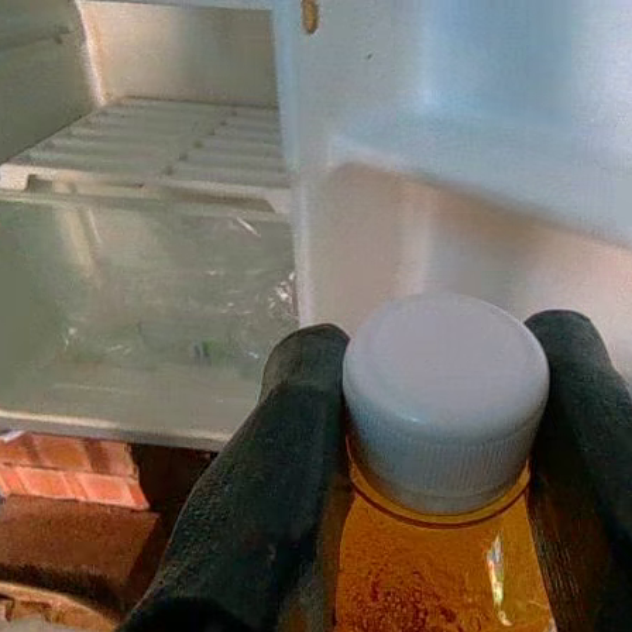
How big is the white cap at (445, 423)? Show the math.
Actual size ≈ 3.2 cm
Endpoints: (445, 294), (445, 512)
Apparent size = 512 - 294 = 218 px
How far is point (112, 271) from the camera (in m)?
0.621
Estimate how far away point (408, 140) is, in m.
0.249
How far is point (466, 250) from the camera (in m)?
0.305
